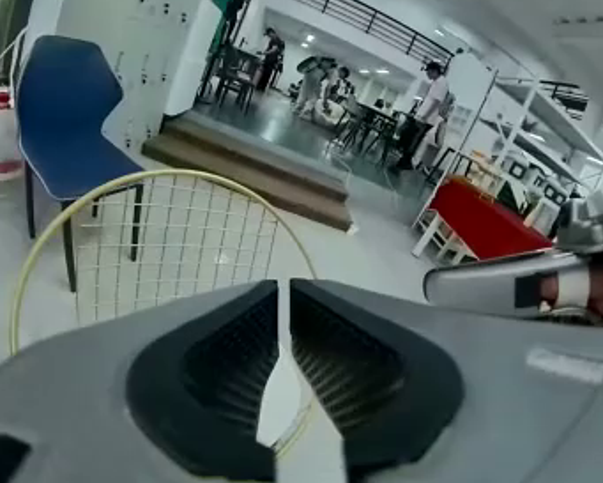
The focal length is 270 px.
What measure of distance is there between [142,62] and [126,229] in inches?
36.51

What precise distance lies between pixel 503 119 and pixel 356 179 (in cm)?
167.2

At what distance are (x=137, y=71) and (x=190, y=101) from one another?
1.018 m

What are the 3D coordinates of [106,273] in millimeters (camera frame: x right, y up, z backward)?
(-771, -173, -959)

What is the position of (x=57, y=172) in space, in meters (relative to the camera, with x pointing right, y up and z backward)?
(-0.780, 0.166, -0.644)

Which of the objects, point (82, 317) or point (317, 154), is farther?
point (317, 154)

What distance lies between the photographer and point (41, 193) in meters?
0.974

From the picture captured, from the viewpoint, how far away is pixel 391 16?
3091 mm

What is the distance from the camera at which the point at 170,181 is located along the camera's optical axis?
1659mm

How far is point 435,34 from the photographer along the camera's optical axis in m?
3.268

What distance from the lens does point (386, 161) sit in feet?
13.099

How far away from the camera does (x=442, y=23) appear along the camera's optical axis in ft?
10.298

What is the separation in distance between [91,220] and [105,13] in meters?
1.005

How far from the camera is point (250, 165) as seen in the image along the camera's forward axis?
2138mm

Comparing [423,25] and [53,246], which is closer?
[53,246]

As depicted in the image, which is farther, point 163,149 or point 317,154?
point 317,154

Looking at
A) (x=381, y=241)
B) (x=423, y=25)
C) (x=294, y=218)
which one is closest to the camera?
(x=294, y=218)

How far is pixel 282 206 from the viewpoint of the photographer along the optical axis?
2025mm

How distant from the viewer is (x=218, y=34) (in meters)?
2.111

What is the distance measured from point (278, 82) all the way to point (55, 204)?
3.840 metres

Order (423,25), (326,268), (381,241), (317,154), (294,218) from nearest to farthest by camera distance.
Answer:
1. (326,268)
2. (294,218)
3. (381,241)
4. (317,154)
5. (423,25)

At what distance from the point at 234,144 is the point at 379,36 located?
10.277 feet

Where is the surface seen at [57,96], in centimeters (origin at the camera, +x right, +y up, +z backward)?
(-86.4, 44.6, -62.1)
